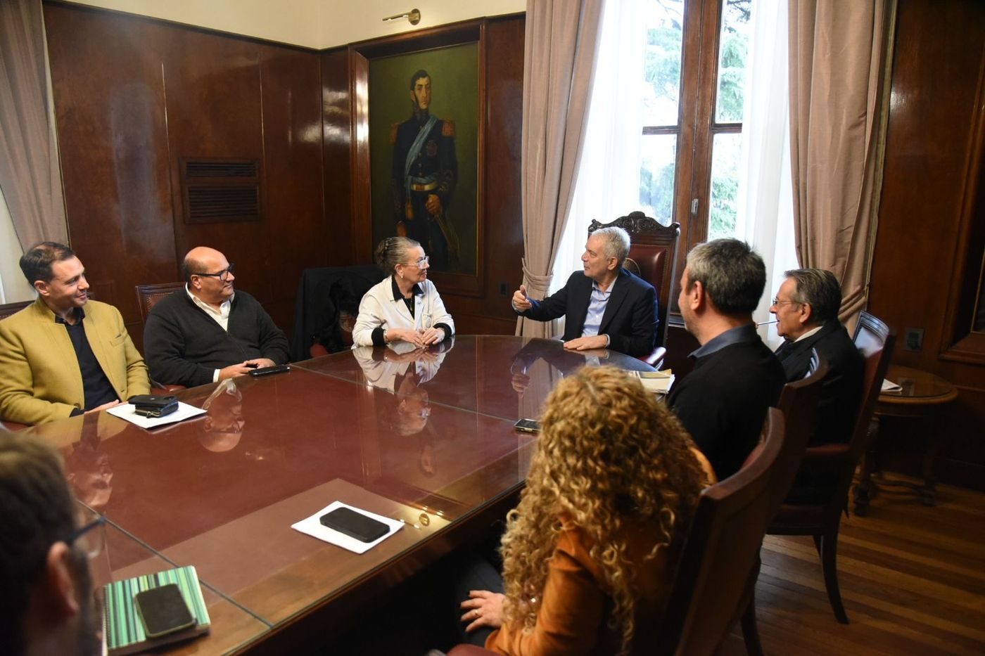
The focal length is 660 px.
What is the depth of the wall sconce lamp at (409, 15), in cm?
444.1
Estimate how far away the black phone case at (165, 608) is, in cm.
102.8
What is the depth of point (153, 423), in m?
1.95
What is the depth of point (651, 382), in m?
2.33
